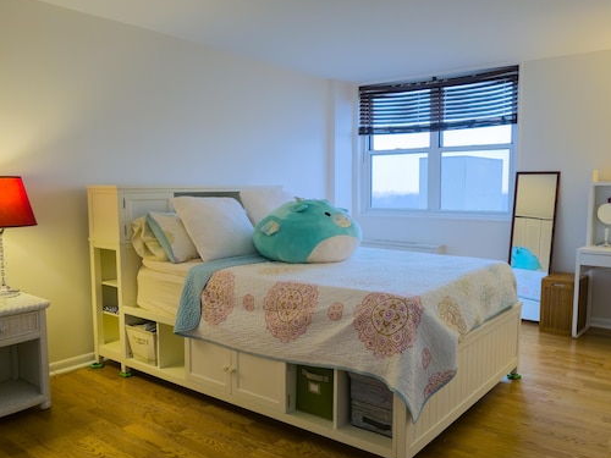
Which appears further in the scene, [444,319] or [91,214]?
[91,214]

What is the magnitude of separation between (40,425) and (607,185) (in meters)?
4.23

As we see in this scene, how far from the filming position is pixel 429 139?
17.5ft

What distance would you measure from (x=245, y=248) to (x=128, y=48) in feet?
5.44

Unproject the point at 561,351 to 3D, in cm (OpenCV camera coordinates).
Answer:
(186, 89, 376)

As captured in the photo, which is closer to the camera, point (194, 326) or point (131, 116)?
point (194, 326)

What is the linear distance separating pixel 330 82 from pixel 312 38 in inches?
60.6

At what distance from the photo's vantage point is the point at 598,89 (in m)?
4.26

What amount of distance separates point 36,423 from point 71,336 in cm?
84

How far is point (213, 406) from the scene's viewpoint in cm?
287

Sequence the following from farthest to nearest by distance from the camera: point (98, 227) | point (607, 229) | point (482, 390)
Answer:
point (607, 229)
point (98, 227)
point (482, 390)

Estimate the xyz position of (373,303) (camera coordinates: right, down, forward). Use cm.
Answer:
(29, 32, 221)

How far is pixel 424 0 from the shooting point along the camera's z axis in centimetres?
310

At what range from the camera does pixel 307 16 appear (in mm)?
3412

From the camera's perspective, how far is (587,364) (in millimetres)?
3468

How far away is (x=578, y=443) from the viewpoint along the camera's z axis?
2408 mm

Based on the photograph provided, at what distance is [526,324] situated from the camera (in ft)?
14.9

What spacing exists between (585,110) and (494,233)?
1.30 m

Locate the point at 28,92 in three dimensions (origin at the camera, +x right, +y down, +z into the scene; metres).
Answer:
(-1.66, -0.82, 3.17)

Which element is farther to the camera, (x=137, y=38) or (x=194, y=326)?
(x=137, y=38)

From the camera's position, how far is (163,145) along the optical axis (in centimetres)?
394

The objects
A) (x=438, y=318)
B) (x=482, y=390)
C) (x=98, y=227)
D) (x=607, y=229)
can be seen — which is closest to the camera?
(x=438, y=318)

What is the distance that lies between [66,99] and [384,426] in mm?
2734
